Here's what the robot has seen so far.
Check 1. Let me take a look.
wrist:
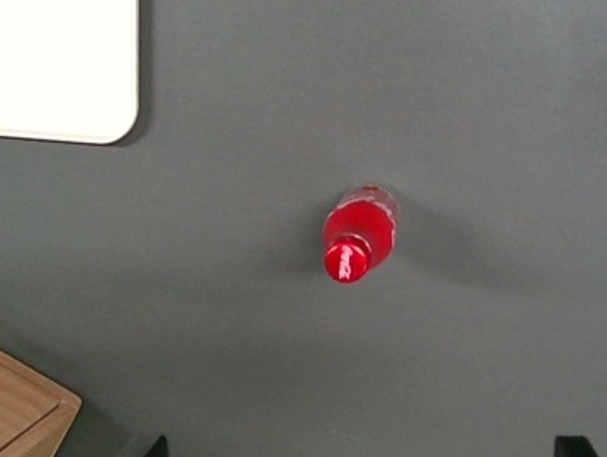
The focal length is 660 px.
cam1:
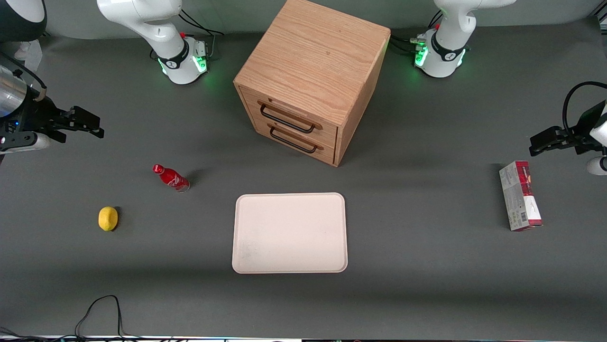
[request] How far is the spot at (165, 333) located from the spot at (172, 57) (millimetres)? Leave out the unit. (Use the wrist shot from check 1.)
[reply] 256
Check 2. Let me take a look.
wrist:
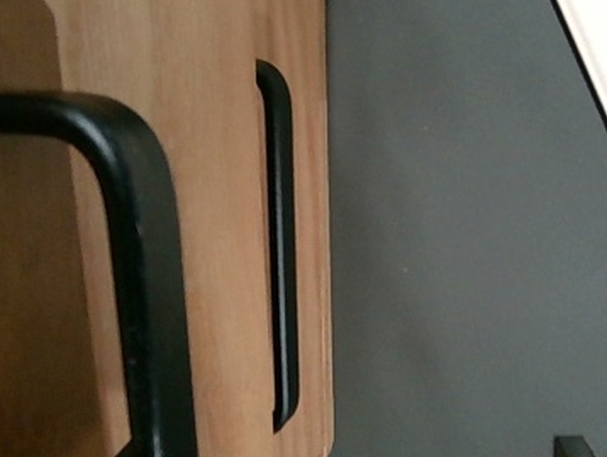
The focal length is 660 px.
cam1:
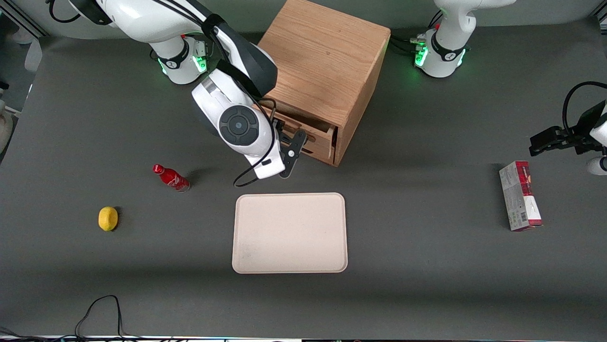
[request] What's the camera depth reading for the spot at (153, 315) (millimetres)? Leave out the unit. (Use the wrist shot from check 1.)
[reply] 642
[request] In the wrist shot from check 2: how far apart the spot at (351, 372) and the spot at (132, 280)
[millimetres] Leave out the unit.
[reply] 335
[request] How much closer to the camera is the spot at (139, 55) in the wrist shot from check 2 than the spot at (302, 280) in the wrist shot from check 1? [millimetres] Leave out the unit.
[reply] 425
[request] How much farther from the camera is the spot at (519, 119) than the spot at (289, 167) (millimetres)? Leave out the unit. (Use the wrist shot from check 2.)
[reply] 69
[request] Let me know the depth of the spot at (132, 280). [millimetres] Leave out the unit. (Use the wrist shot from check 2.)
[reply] 122
